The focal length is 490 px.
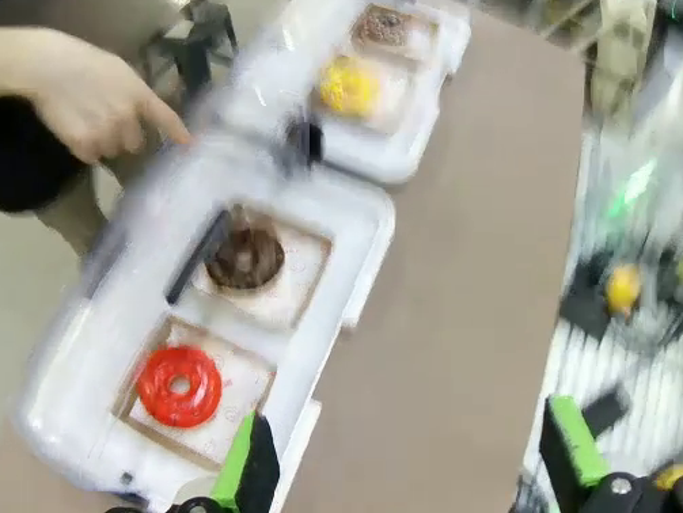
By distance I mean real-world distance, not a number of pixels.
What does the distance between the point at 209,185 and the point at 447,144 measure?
14.07 inches

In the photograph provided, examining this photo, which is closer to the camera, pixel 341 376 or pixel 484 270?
pixel 341 376

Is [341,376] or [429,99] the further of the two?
[429,99]

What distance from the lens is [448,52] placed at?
31.93 inches

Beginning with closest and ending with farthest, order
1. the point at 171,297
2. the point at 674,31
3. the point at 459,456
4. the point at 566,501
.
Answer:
1. the point at 566,501
2. the point at 171,297
3. the point at 459,456
4. the point at 674,31

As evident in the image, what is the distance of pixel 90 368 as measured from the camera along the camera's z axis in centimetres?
47.7

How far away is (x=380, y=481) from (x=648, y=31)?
6.246 feet

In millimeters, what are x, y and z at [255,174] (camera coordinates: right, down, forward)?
(-115, -110, 650)

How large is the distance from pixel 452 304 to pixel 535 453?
0.957 feet

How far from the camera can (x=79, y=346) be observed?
1.579 ft

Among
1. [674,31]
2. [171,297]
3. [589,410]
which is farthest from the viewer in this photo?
[674,31]

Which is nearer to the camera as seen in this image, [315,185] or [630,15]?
[315,185]

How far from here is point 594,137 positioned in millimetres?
1000

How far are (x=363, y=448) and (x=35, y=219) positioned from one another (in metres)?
1.55

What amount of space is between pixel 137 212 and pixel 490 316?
45.6 centimetres

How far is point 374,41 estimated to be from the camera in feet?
2.59

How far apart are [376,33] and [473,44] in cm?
21.0

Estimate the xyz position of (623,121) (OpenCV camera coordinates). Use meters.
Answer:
(1.254, -0.614, 1.896)

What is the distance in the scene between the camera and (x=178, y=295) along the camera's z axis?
1.206 feet

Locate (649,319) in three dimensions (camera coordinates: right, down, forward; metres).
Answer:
(0.580, 0.117, 0.799)

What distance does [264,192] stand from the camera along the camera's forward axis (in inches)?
25.22

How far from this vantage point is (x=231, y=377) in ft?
1.71

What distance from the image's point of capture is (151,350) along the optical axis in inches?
20.22
